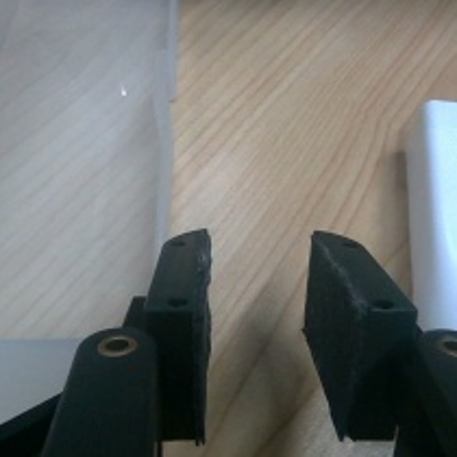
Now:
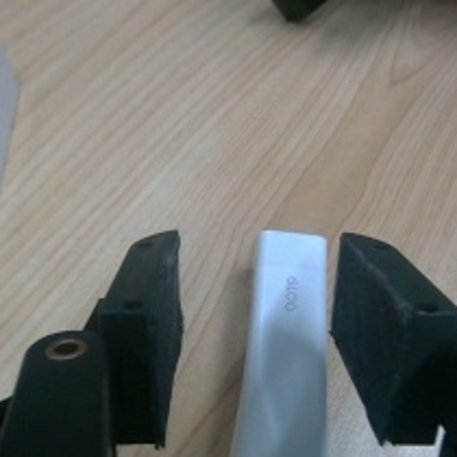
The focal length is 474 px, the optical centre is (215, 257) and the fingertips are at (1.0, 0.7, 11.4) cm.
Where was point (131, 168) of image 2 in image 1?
[268, 62]
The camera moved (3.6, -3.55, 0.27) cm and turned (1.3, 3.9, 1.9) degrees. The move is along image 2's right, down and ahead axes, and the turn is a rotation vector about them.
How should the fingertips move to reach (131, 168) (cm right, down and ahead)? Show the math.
In image 1: (268, 62)
Lens distortion: small
With the camera's turn undone = (268, 62) rotated by (-1.3, -3.9, -1.9) degrees = (229, 74)
Parallax in x = 229 − 131 = 98 px
Pixels from centre = 229 − 215 = 14 px
Depth = (focal length × move right − pixels from centre × move ahead) ÷ parallax = (474 × 3.6 − 14 × 0.27) ÷ 98 = (1706.4 − 3.78) ÷ 98 = 1702.62 ÷ 98 = 17.4 cm
Right of the camera = (x − centre x) × depth ÷ focal length = (131 − 215) × 17.4 ÷ 474 = -3.1 cm
Down from the camera = (y − centre y) × depth ÷ focal length = (168 − 257) × 17.4 ÷ 474 = -3.3 cm
From the fingertips = (right, down, depth) − fingertips = (-3.1, -3.3, 17.4) − (1.0, 0.7, 11.4) = (-4.1, -4.0, 6.0) cm
Between the fingers? no
